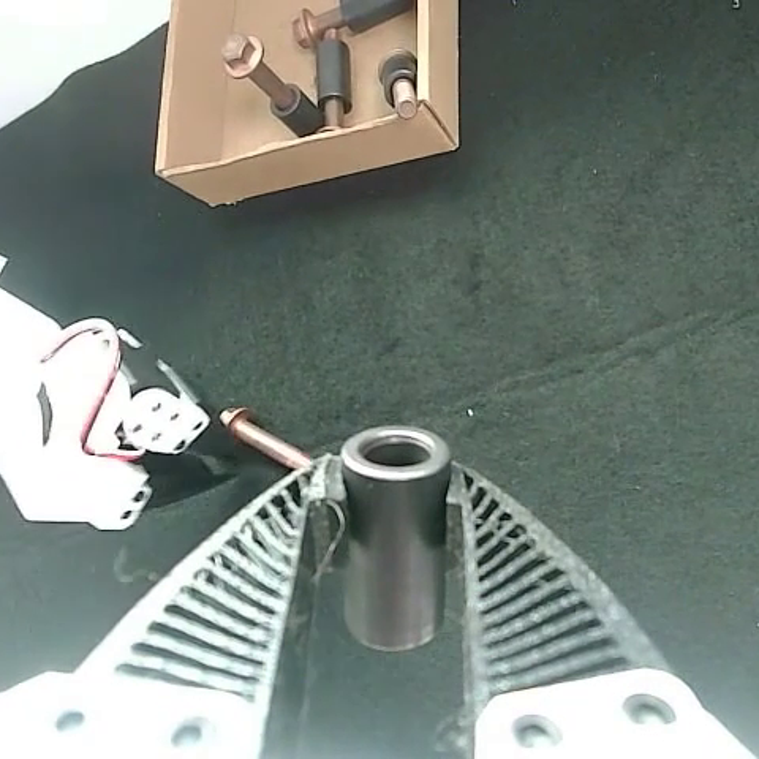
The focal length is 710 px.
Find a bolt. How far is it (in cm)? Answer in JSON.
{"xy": [241, 51], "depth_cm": 30.6}
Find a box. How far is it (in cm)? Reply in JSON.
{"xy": [201, 111], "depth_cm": 39.6}
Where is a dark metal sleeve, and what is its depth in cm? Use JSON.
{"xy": [408, 604], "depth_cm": 13.3}
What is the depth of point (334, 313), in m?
0.352
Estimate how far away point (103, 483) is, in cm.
24.3
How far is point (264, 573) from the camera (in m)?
0.102
